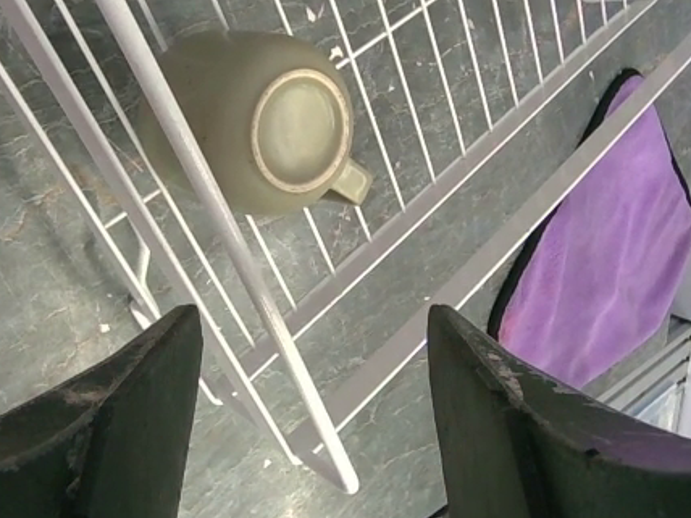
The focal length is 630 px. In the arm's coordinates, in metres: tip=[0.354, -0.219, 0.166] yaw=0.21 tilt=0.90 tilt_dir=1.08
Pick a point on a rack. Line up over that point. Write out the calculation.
Rack: pixel (263, 297)
Going straight down, the gripper lands at: (283, 300)
Offset right in the picture ≈ -0.006 m
Offset up in the picture ≈ 0.002 m
Picture right, in the arm's axes = (cos(yaw), sin(yaw)) = (cos(0.21), sin(0.21)) = (0.978, 0.208)
Picture up, in the arm's axes = (-sin(yaw), cos(yaw)) = (-0.208, 0.978)
Move = offset right · picture right + offset up · picture up = -0.006 · (0.978, 0.208) + 0.002 · (-0.208, 0.978) = (-0.006, 0.001) m
New position = tip + move = (0.354, -0.219) + (-0.006, 0.001) = (0.348, -0.218) m
Distance to move = √((-0.006)² + 0.001²) = 0.006 m
Already lined up (within 0.02 m)? 0.006 < 0.02, so yes
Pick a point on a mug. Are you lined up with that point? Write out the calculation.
Mug: pixel (263, 99)
Going straight down, the gripper lands at: (283, 300)
Offset right in the picture ≈ 0.023 m, ignoring height (the point only appears left of the landing spot because of the viewpoint)
Offset up in the picture ≈ 0.047 m
Picture right, in the arm's axes = (cos(yaw), sin(yaw)) = (cos(0.21), sin(0.21)) = (0.978, 0.208)
Picture up, in the arm's axes = (-sin(yaw), cos(yaw)) = (-0.208, 0.978)
Move = offset right · picture right + offset up · picture up = 0.023 · (0.978, 0.208) + 0.047 · (-0.208, 0.978) = (0.013, 0.051) m
New position = tip + move = (0.354, -0.219) + (0.013, 0.051) = (0.367, -0.168) m
Distance to move = √(0.013² + 0.051²) = 0.053 m
Lined up (within 0.02 m)? 0.053 ≥ 0.02, so no
